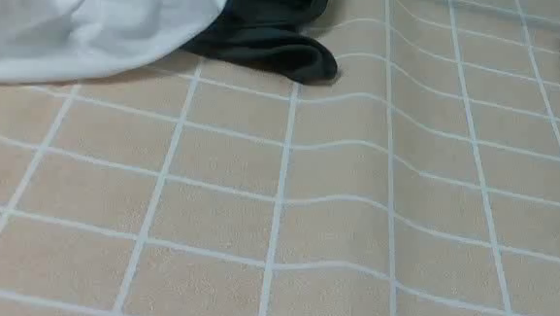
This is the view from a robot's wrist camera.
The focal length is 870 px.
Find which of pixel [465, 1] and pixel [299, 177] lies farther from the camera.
Pixel [465, 1], I'd say.
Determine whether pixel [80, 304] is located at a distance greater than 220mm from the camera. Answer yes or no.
Yes
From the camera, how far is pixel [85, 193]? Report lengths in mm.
It's roughly 336mm from the lens.
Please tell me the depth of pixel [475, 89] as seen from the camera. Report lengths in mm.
465mm or so.
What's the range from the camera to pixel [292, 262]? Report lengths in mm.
Somewhere near 323mm.
